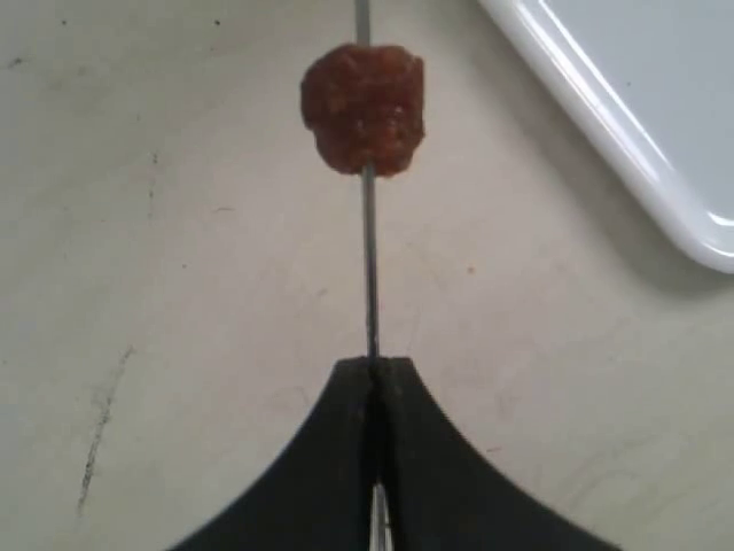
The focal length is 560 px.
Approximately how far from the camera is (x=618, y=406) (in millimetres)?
202

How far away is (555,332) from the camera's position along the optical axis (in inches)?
7.92

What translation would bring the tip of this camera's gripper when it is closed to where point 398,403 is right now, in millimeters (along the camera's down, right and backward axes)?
(-6, 4, 25)

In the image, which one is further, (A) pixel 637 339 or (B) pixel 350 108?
(A) pixel 637 339

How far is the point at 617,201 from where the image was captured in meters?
0.197

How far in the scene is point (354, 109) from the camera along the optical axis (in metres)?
0.100

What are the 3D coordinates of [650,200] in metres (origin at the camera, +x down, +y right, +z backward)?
(-0.017, 0.095, -0.190)

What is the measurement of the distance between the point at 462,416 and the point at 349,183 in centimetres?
9.3

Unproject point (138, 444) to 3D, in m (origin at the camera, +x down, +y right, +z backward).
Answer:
(0.072, -0.084, -0.210)

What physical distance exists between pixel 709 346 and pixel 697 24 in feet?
0.360

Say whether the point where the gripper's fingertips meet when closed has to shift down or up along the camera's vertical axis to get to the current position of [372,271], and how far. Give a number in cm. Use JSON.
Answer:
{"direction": "up", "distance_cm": 2.4}

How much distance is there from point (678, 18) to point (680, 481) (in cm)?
16.0

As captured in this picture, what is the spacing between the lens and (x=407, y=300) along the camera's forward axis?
20.3 cm

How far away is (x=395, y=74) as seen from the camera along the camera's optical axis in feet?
0.330

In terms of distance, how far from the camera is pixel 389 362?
11.2cm

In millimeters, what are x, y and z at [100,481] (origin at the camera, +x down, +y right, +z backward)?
(86, -98, -212)

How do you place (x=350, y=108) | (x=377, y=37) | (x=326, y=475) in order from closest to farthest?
(x=326, y=475)
(x=350, y=108)
(x=377, y=37)

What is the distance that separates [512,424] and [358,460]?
14.0 cm

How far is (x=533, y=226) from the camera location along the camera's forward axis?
19.9 centimetres

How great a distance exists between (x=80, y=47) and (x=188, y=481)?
0.161m

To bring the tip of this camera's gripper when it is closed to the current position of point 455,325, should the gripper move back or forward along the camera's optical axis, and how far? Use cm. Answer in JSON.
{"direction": "forward", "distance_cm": 8.3}

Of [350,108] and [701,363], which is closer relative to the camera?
[350,108]

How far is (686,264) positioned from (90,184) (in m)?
0.212

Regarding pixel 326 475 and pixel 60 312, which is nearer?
pixel 326 475

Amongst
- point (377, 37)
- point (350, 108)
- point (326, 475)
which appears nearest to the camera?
point (326, 475)

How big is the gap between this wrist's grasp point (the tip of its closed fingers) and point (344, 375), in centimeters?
1.7

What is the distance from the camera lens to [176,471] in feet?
0.690
